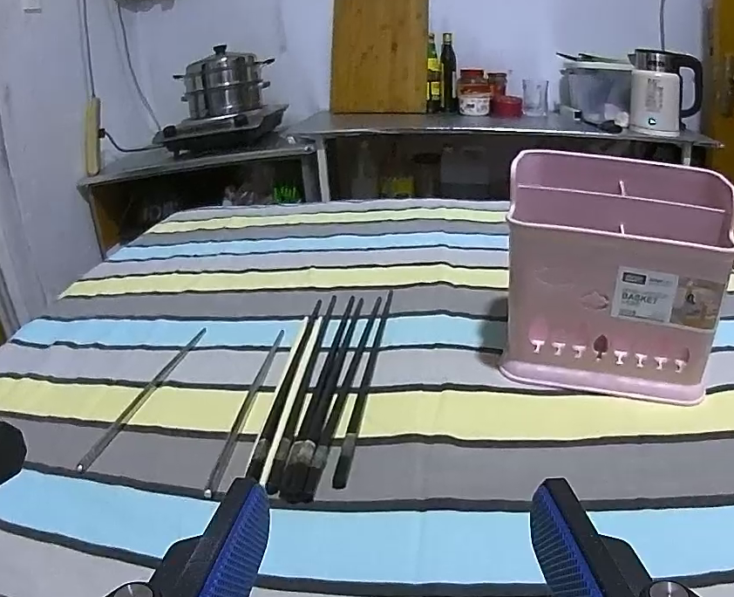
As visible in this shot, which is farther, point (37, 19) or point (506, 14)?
point (506, 14)

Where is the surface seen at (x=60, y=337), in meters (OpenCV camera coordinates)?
(-0.300, 0.031, 0.462)

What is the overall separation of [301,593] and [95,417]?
0.22 meters

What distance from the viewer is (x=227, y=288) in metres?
0.52

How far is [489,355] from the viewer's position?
37.9cm

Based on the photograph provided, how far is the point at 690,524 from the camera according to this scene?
0.709ft

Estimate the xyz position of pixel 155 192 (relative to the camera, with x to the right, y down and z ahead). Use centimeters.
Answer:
(-67.5, -34.9, 160.5)

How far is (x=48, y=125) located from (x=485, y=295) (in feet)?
4.52

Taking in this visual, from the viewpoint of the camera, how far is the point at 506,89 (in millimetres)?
1647

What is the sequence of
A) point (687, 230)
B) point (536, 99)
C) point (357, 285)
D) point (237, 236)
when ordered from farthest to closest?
point (536, 99) → point (237, 236) → point (357, 285) → point (687, 230)

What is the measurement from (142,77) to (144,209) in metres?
0.53

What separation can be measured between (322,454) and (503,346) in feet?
0.55

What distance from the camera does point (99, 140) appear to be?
146.5 cm

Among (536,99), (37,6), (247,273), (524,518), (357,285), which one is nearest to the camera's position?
(524,518)

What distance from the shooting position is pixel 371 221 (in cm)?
68.9

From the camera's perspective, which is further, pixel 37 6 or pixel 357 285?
pixel 37 6

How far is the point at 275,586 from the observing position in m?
0.22

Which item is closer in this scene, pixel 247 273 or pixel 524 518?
pixel 524 518

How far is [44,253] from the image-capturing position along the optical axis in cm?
131.9

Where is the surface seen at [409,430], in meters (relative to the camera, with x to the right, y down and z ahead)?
(0.025, 0.078, 0.310)

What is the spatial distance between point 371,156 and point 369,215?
3.315 feet

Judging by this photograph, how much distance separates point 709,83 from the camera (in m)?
1.28

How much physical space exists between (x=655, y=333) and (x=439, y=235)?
1.106 feet
